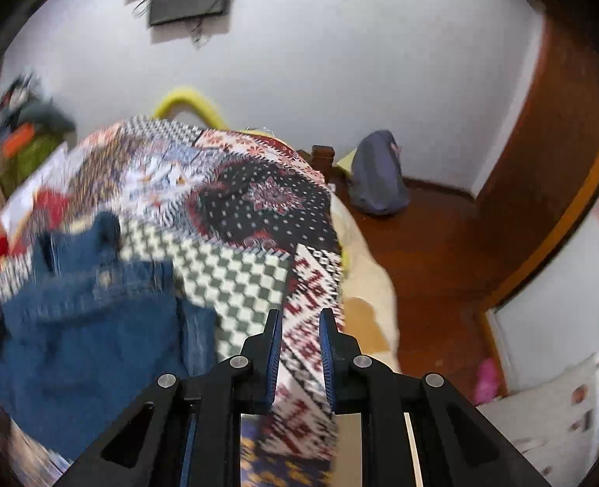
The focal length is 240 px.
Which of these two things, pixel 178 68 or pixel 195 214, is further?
pixel 178 68

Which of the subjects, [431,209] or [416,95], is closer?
[416,95]

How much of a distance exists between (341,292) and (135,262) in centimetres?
25.0

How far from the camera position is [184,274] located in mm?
262

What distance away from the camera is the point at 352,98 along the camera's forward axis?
1142 mm

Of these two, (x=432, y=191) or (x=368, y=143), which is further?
(x=432, y=191)

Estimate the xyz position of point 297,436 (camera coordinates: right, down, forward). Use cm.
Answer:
(-0.2, 17.2, 16.4)

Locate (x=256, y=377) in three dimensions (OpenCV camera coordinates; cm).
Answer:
(-1.5, 4.4, 7.0)

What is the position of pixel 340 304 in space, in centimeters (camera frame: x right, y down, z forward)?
(4.8, 7.1, 27.2)

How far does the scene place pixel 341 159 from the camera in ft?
4.736

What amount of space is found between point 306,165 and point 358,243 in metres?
0.231

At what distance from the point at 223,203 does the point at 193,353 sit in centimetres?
23.2

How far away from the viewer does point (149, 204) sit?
31.3 cm

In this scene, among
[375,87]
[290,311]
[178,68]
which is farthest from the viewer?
[375,87]

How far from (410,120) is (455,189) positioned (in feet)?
2.690

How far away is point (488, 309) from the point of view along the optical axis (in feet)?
2.756

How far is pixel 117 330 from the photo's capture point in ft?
0.564

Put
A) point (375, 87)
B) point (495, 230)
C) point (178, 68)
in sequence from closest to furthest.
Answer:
point (178, 68) → point (375, 87) → point (495, 230)

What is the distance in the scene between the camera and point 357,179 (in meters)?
1.305

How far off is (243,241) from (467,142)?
1.830 metres

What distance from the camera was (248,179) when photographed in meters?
0.417

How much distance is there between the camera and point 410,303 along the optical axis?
3.225 feet

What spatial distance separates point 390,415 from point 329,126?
143.8 cm
